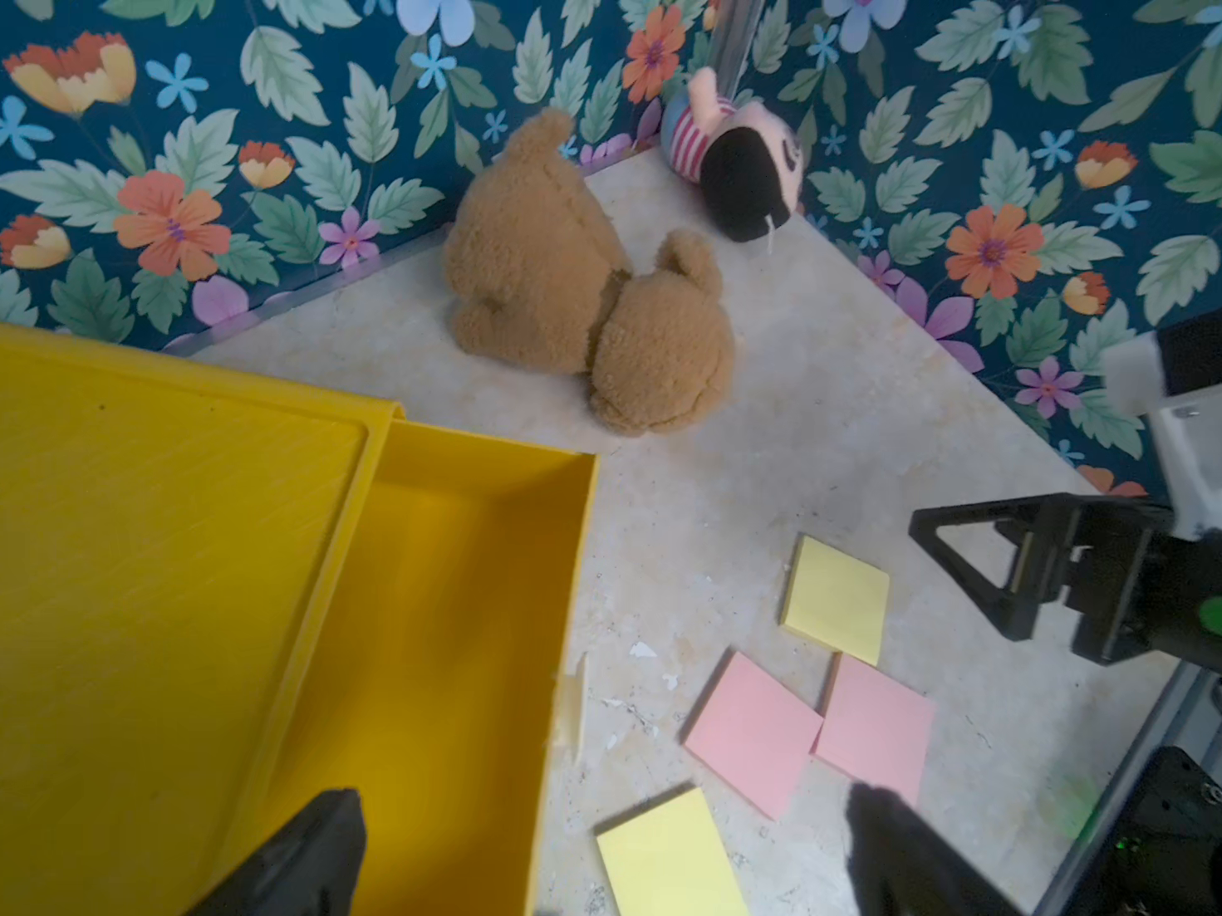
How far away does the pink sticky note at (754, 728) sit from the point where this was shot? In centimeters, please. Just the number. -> 40.2
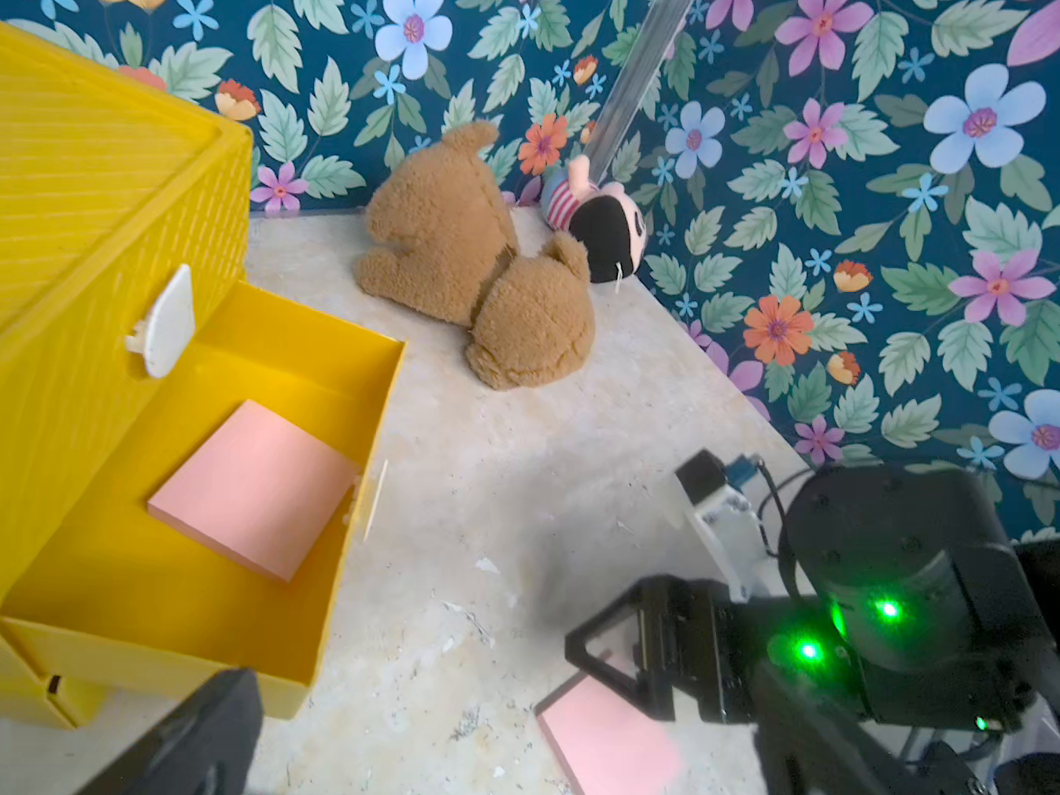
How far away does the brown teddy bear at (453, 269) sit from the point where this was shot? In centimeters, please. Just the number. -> 47.6
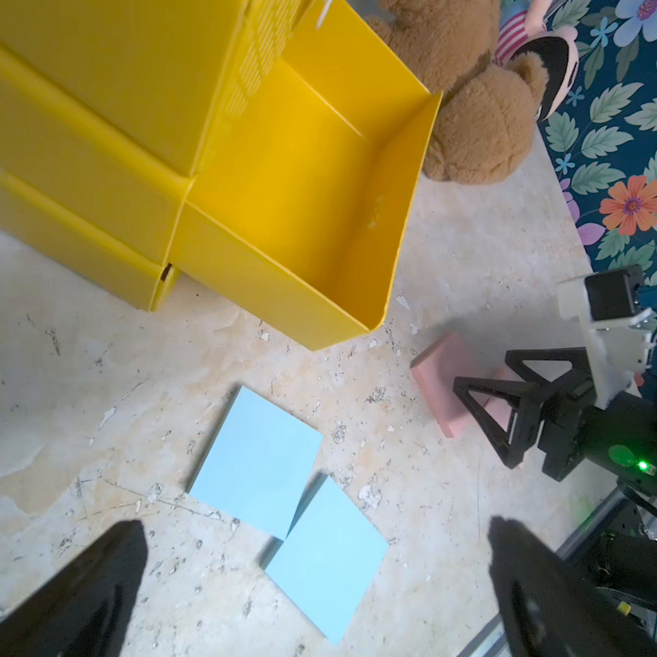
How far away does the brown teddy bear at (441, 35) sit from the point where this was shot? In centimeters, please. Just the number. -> 37.3
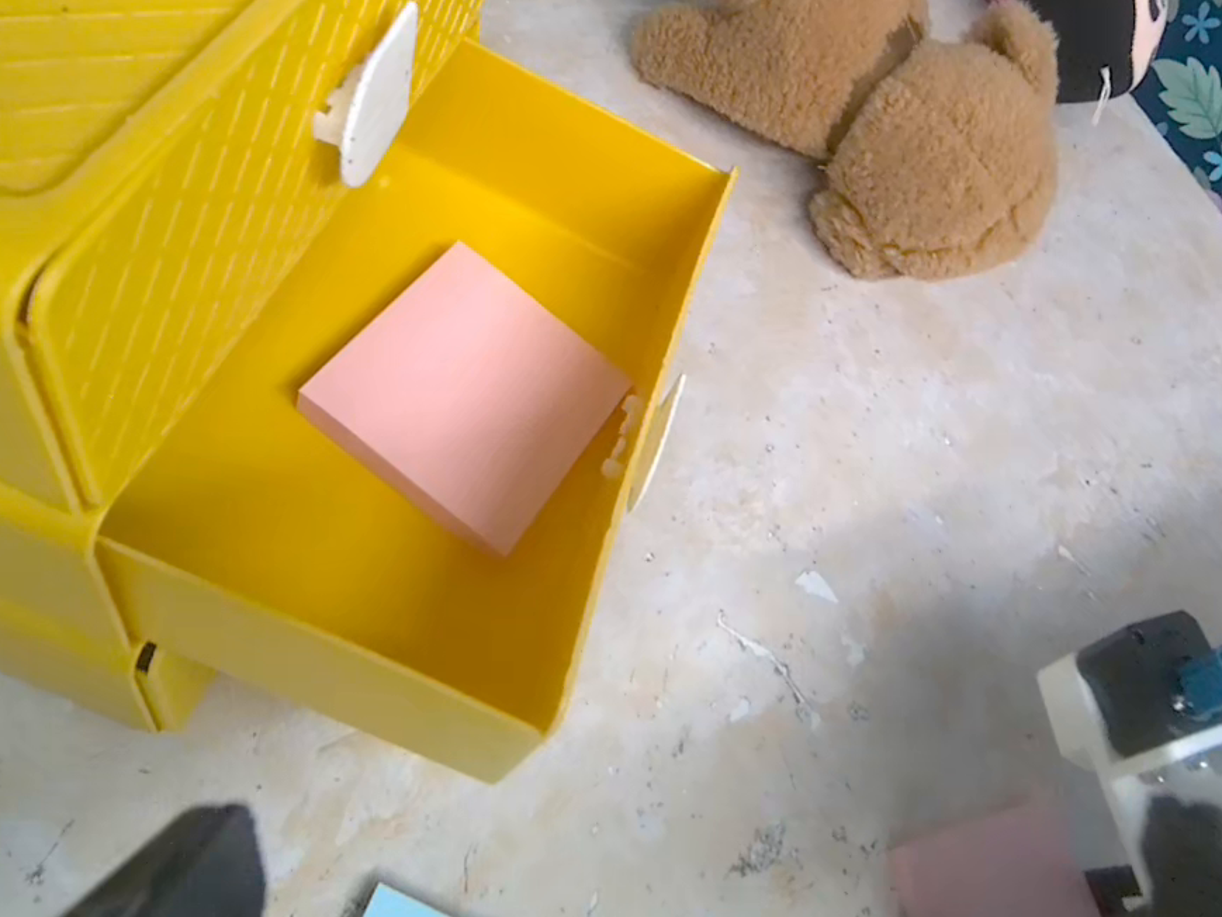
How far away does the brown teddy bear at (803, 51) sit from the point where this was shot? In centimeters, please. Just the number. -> 47.4
